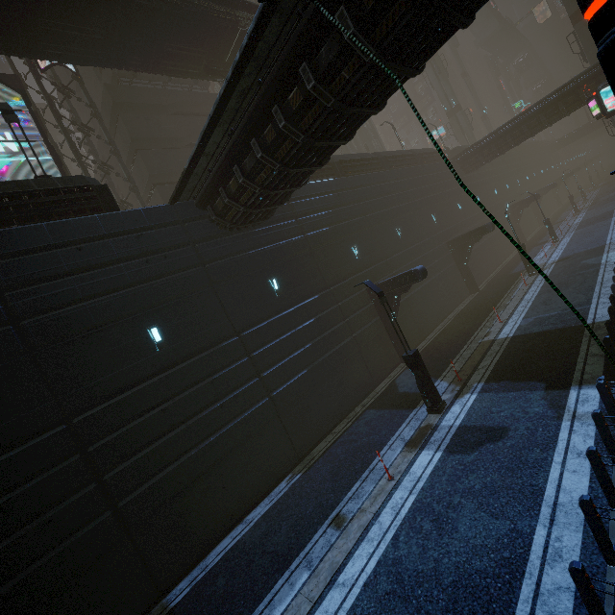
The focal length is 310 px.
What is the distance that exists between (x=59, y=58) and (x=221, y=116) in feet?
48.4

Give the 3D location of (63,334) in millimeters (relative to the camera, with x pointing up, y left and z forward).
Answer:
(-827, 7359, 9289)

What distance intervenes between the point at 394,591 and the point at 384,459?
4.30 m

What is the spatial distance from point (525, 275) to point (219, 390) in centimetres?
2437

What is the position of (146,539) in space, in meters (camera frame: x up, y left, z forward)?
(-7.06, 4.89, 9.35)

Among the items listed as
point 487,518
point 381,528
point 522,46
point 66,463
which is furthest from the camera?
point 522,46

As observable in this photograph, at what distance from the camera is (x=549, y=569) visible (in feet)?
17.7

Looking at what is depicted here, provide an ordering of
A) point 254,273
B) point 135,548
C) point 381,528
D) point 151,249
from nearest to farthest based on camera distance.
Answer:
point 381,528 < point 135,548 < point 151,249 < point 254,273

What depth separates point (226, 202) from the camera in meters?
11.6

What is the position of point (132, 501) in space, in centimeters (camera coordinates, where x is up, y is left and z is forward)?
(-580, 526, 922)

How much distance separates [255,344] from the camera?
13.0 metres

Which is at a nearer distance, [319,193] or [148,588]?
[148,588]

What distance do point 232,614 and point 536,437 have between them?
8974 millimetres

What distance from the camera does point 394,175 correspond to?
23719mm

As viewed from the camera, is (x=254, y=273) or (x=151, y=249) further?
(x=254, y=273)

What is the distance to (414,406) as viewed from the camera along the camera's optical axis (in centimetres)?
1281

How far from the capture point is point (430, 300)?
2247 cm

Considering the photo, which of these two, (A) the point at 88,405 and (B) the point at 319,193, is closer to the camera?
(A) the point at 88,405

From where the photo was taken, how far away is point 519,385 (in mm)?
10812

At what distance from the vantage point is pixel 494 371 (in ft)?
41.1

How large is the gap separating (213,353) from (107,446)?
4.29 metres

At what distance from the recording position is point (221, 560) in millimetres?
9484

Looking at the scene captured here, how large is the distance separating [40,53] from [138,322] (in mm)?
16260
